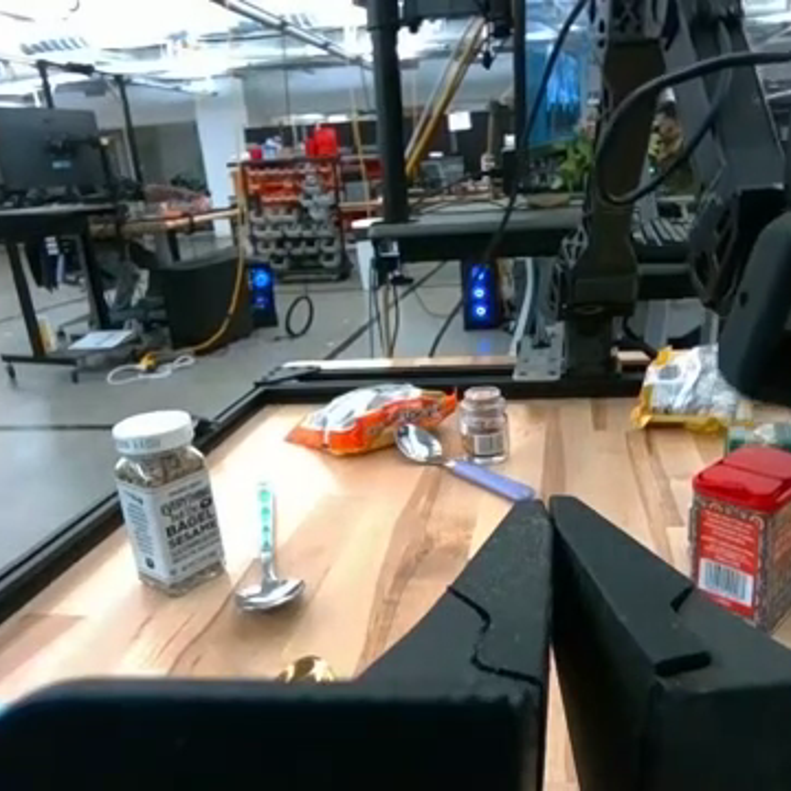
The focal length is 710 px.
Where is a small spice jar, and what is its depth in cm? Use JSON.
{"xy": [161, 471], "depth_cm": 42.8}
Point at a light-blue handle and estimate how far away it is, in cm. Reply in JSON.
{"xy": [495, 482], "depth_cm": 56.4}
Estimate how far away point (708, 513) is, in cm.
36.9
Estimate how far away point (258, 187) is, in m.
4.905
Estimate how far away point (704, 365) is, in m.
0.676
